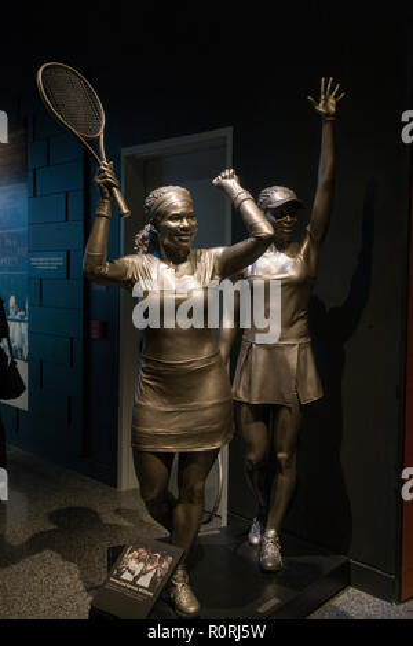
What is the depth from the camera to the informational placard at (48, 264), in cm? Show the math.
Edge pixels: (28, 264), (68, 264)
Physical span across the view ≈ 29.8 cm
Span in pixels = 68 − 28 = 40 px
Focal length ≈ 630 px
Depth = focal length × physical span / span in pixels = 630 × 29.8 / 40 = 469.4 cm
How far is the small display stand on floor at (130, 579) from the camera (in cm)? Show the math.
Edge pixels: (158, 540), (114, 618)
Physical span across the view ≈ 31.3 cm
Span in pixels = √((158 − 114)² + (618 − 540)²) = 90 px
Depth = focal length × physical span / span in pixels = 630 × 31.3 / 90 = 219.1 cm
